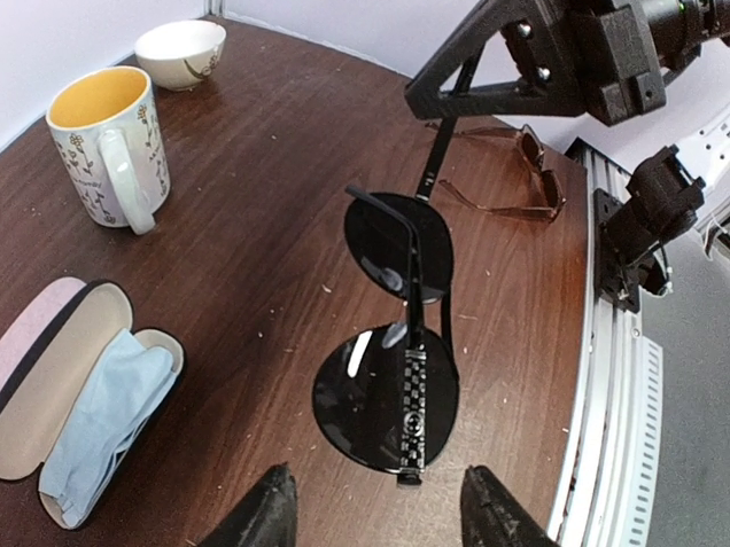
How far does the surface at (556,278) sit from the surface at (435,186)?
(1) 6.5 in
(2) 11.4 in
(1)
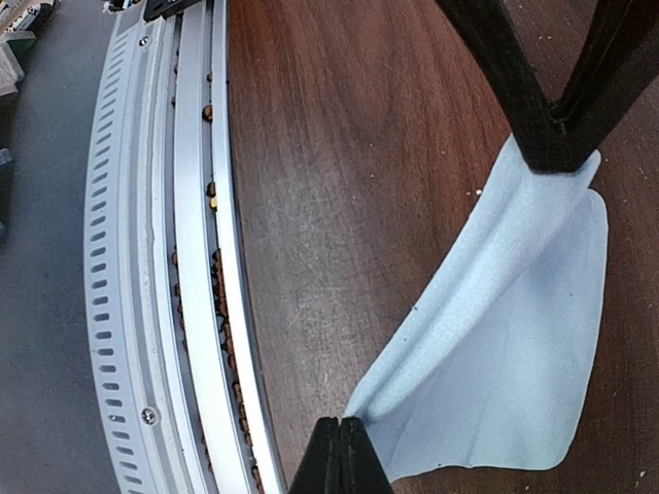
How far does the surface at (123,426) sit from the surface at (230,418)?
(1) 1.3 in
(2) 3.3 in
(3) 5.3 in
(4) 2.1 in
(2)
